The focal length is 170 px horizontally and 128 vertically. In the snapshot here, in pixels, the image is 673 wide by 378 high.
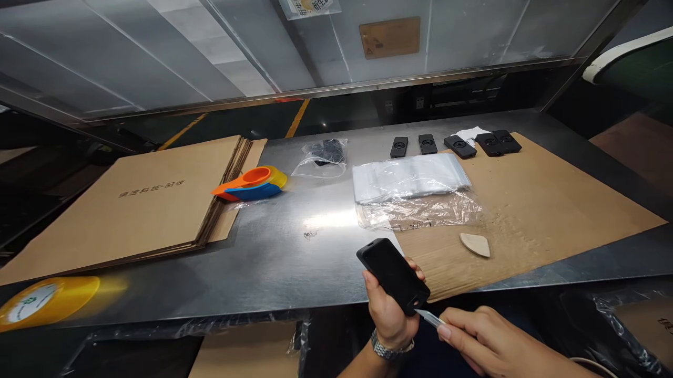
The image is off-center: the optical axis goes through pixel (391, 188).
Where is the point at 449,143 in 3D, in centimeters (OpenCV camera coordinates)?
(18.7, -19.4, 53.8)

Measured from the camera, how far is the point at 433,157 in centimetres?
49.3

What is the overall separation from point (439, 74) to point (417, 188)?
0.458 metres

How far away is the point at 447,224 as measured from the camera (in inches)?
15.27

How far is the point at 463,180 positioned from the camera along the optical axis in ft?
1.413

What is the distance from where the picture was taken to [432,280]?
321mm

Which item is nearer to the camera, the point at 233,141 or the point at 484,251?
the point at 484,251

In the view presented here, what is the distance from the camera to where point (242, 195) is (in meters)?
0.475

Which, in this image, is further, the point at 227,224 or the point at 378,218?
the point at 227,224

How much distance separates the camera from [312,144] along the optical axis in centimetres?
59.0

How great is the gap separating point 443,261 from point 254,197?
1.803 feet

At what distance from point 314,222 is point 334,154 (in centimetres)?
26.3

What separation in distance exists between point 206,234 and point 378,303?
20.10 inches

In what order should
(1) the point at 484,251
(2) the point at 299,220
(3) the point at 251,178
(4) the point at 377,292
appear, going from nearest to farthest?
1. (4) the point at 377,292
2. (1) the point at 484,251
3. (2) the point at 299,220
4. (3) the point at 251,178

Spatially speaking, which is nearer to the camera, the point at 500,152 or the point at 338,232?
the point at 338,232

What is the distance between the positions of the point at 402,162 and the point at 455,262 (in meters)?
0.346

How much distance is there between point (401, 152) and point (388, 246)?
0.400 meters

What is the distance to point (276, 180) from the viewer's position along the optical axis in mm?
495

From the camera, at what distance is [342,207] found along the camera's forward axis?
0.454m

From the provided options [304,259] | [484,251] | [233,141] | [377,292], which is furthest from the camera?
[233,141]

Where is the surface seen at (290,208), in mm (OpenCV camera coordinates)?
(-283, 72, 469)

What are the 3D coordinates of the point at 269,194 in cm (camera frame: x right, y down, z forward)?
(-35.8, 2.4, 49.2)

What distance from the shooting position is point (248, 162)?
61.5 cm
